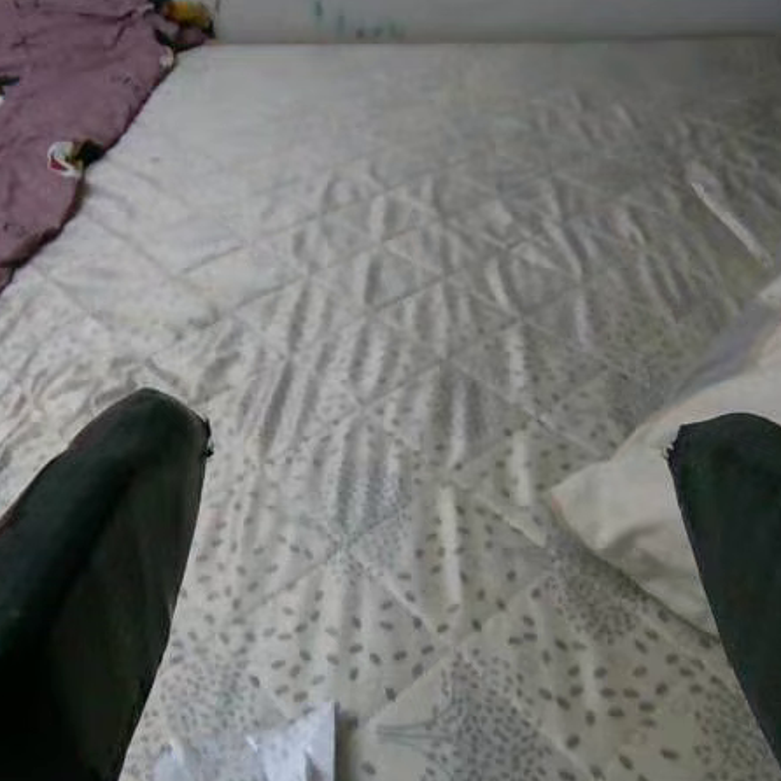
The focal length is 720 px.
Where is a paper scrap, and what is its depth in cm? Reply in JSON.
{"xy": [247, 780], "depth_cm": 36.5}
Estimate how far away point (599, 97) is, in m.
1.074
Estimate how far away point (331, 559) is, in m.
0.479
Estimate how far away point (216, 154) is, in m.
0.966
